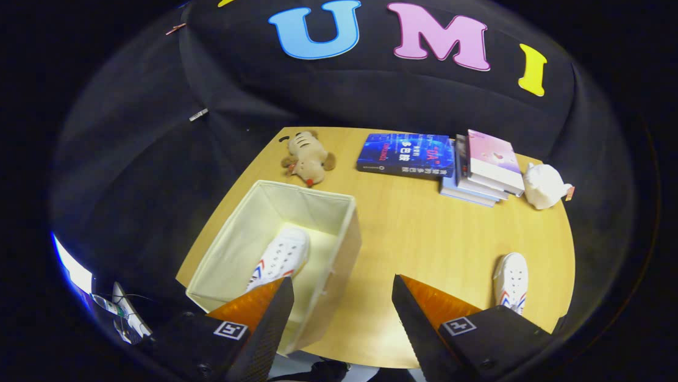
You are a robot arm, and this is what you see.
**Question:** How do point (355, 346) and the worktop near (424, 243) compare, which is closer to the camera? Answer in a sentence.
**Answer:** That's point (355, 346).

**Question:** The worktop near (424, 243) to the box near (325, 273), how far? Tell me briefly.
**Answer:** Roughly 26.4 centimeters.

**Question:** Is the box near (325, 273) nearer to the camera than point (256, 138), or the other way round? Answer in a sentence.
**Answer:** I'd say the box near (325, 273).

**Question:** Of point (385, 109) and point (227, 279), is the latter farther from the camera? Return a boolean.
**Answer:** False

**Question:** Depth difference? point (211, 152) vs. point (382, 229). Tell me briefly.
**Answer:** 45.1 centimeters, approximately.

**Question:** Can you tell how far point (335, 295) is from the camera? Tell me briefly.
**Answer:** Close to 27.8 centimeters.

